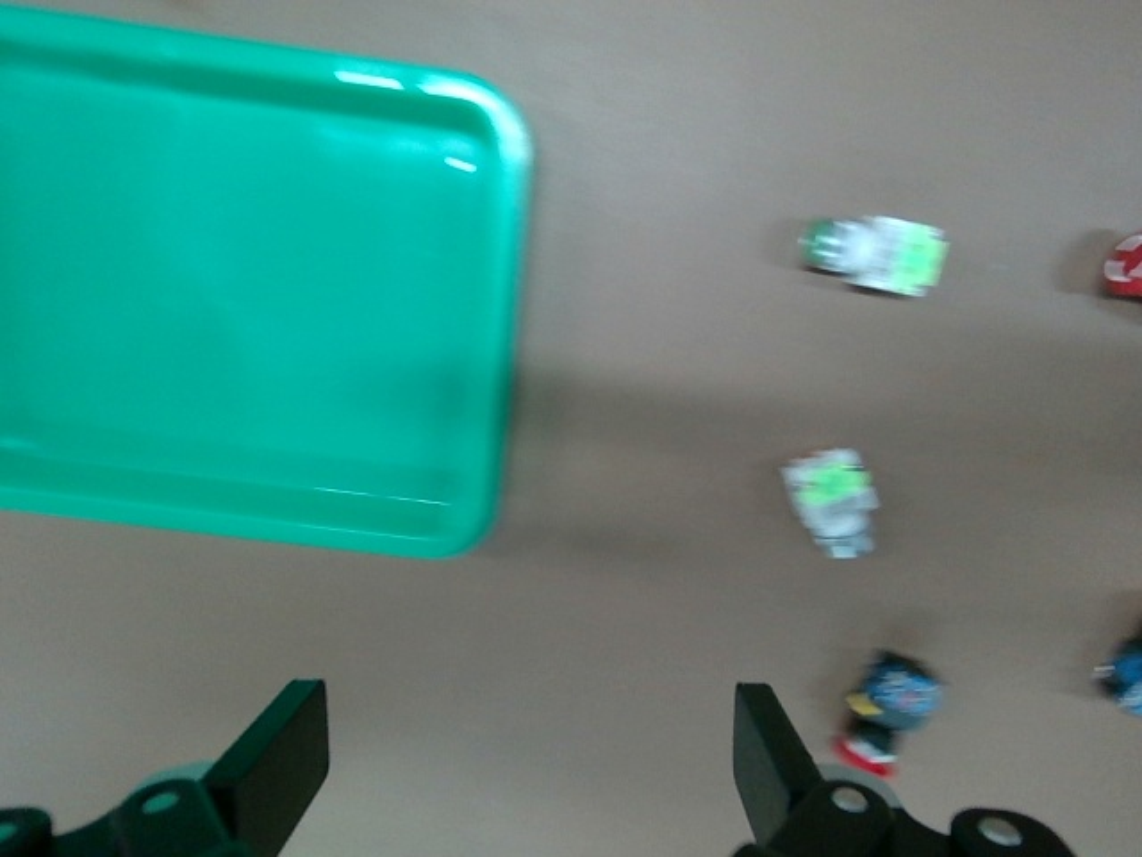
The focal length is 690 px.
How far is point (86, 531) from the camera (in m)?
0.445
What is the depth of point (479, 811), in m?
0.516
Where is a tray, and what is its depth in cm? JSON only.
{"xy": [234, 288], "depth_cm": 40.0}
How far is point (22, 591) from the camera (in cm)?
45.8
